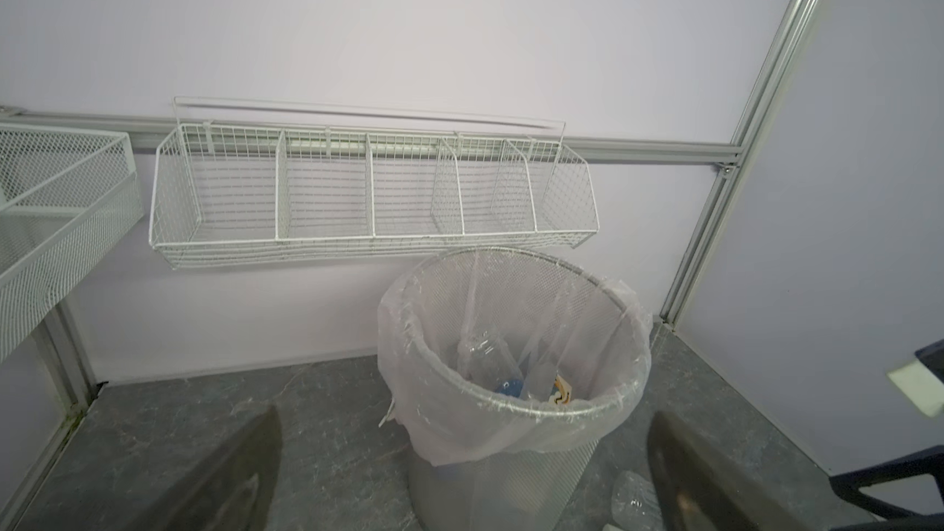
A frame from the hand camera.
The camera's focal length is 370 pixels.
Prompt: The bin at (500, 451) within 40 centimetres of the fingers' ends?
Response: yep

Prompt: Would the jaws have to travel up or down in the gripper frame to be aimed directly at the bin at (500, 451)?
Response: down

